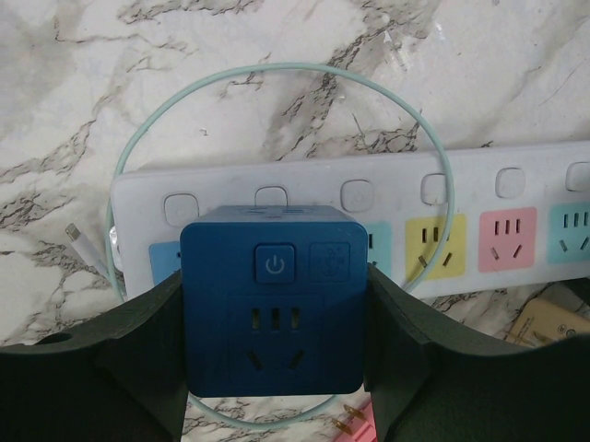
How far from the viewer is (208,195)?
0.175m

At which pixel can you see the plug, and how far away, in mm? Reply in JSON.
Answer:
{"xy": [274, 299], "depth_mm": 114}

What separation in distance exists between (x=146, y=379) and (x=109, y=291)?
13.3 centimetres

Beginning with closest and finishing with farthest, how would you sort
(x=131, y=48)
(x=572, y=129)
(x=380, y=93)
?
(x=131, y=48) → (x=380, y=93) → (x=572, y=129)

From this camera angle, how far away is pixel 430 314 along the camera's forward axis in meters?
0.093

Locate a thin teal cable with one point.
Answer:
(277, 66)

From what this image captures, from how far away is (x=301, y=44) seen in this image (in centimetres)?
19.0

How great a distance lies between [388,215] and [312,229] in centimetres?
8.3

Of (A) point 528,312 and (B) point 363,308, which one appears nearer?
(B) point 363,308

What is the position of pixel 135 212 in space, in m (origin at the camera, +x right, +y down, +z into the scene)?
(-0.079, -0.006, 0.173)

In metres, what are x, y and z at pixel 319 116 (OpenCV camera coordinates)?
(0.012, -0.060, 0.198)

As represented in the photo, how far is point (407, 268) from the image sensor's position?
0.623 ft

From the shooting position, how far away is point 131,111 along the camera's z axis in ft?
0.605

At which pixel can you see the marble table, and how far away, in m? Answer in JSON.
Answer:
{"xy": [92, 92], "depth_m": 0.180}

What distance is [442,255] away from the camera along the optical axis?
0.629ft

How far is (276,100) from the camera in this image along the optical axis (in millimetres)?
193

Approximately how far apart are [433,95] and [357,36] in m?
0.055

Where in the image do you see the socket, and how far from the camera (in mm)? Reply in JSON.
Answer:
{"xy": [507, 239], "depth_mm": 195}

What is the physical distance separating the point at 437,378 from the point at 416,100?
6.86 inches

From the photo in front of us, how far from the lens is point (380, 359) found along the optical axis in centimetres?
10.9
